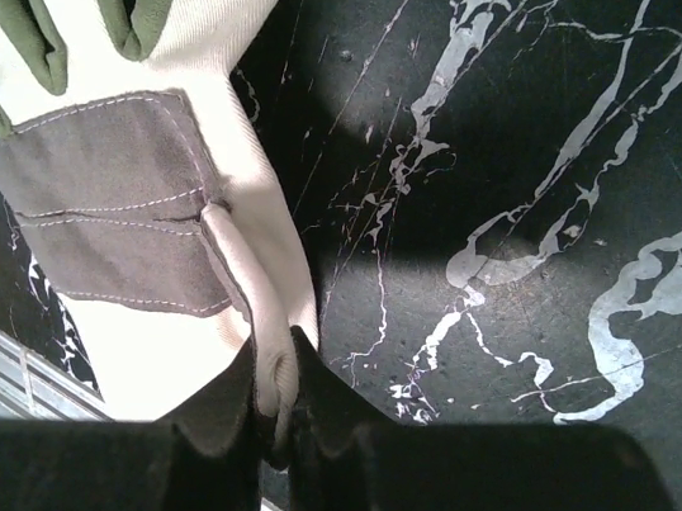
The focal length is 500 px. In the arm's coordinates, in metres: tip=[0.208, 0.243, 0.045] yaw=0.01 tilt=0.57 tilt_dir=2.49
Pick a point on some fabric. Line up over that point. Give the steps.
Fabric: at (50, 50)
Where the gripper would land: (307, 305)
Offset right in the picture ≈ -0.078 m
Offset up in the picture ≈ 0.075 m
Picture right, in the arm's axes = (cos(yaw), sin(yaw)) = (cos(0.01), sin(0.01)) = (1.000, 0.010)
Picture up, in the arm's axes = (-sin(yaw), cos(yaw)) = (-0.010, 1.000)
Move = offset right * picture right + offset up * picture up = -0.078 * (1.000, 0.010) + 0.075 * (-0.010, 1.000) = (-0.079, 0.074) m
Goal = tip + move = (0.208, 0.243) + (-0.079, 0.074) = (0.129, 0.317) m
Distance to move = sqrt((-0.079)^2 + 0.074^2) = 0.108 m
Lined up before the move (within 0.02 m)? 0.108 >= 0.02, so no
